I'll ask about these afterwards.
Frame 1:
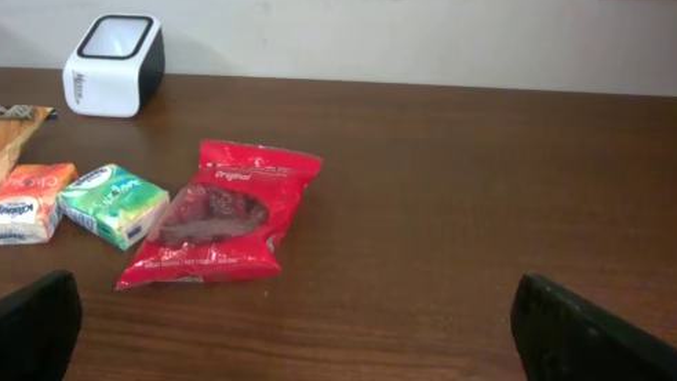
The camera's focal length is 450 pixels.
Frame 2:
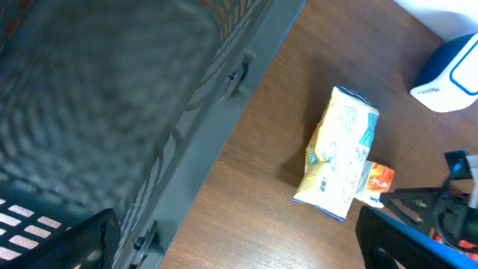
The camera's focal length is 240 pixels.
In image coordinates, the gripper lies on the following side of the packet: left.
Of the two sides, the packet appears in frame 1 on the left.
